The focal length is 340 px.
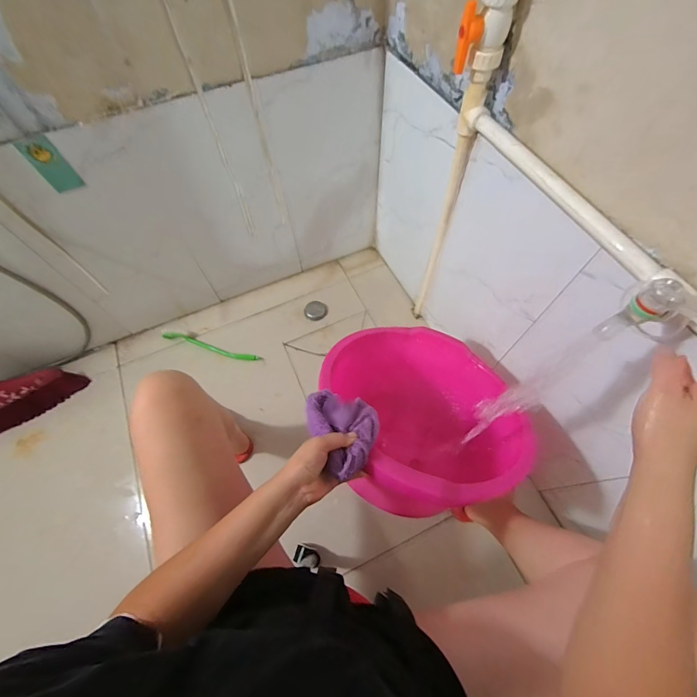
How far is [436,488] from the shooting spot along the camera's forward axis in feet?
1.54

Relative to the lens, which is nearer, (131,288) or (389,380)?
(389,380)

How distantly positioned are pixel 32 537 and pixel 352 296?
4.239 feet

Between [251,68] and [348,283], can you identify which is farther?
[348,283]

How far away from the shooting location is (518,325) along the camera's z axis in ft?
2.37

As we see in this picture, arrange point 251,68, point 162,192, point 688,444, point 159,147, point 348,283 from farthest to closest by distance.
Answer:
1. point 348,283
2. point 162,192
3. point 159,147
4. point 251,68
5. point 688,444

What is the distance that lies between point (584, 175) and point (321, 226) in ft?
2.61

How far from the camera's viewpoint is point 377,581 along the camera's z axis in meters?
0.80

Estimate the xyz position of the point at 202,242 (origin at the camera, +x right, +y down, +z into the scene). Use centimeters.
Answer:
(-44.5, -32.2, 103.3)

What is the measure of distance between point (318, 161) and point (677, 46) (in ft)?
2.45

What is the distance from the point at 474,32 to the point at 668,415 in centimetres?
53.8

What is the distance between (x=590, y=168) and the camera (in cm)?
46.1

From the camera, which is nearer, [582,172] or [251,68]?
[582,172]

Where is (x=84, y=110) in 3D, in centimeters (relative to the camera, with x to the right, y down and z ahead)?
(-50.1, -45.1, 64.3)

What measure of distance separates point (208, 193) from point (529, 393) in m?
0.90

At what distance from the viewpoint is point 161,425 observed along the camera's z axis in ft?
1.63

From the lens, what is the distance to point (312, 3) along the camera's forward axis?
2.132ft

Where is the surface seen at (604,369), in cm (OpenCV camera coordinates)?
(43.1, 3.5, 57.1)

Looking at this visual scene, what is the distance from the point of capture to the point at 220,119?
0.73 metres

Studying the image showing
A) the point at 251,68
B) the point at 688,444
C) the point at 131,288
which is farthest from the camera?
the point at 131,288

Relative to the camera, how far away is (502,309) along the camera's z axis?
29.97 inches

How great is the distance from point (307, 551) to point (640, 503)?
725 mm

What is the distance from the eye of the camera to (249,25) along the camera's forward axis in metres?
0.61
